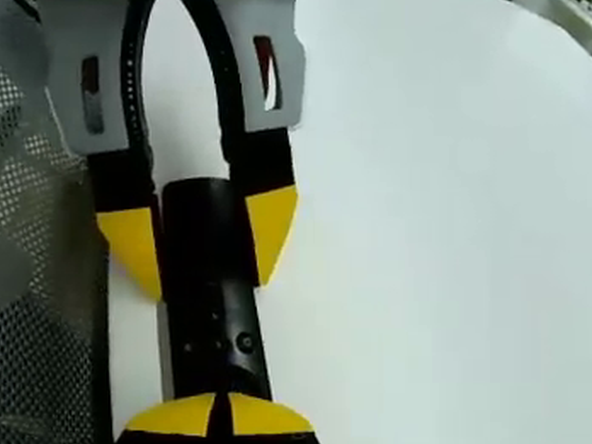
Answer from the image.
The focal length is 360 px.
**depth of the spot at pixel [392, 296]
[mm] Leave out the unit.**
179

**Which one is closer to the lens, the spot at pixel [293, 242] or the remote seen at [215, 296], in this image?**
remote seen at [215, 296]

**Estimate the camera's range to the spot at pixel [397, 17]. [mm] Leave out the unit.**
382

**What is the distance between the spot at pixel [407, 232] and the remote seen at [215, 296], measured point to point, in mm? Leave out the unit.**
117

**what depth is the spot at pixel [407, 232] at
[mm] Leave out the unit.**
203

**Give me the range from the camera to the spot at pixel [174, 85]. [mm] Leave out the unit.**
235

